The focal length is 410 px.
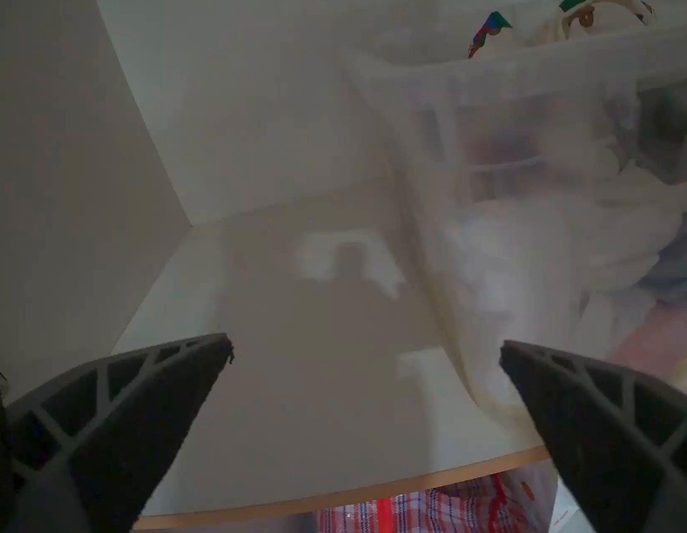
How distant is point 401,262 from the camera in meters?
0.435

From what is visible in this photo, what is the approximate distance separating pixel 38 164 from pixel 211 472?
0.355 m

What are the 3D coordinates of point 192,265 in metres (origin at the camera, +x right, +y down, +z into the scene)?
(-0.216, 0.001, 0.585)

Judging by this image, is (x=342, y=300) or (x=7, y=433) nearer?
(x=7, y=433)

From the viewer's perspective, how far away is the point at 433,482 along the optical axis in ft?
0.792

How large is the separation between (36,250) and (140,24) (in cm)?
37.1

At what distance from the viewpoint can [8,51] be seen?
35.9 centimetres

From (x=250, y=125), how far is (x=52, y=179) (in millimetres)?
306

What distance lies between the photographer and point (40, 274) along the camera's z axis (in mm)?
378

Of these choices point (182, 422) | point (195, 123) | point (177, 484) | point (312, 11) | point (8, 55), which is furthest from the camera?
point (195, 123)

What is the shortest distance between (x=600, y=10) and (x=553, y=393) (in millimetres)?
237

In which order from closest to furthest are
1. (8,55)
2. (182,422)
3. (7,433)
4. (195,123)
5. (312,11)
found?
(7,433)
(182,422)
(8,55)
(312,11)
(195,123)

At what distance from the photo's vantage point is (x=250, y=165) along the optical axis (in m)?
0.668

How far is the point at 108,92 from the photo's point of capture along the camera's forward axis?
532mm

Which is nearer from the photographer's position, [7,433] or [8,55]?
[7,433]

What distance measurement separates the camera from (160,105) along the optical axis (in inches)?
23.76

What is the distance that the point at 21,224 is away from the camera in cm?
36.3

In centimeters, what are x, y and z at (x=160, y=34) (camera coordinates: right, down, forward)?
(-27.2, -33.5, 54.7)

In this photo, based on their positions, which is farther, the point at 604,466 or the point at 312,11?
the point at 312,11

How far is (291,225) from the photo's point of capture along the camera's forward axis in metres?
0.606

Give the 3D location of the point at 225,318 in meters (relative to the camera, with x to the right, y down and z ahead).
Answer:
(-0.128, 0.057, 0.445)

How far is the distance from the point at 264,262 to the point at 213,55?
32.4cm

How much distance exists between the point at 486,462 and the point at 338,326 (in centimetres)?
18.0
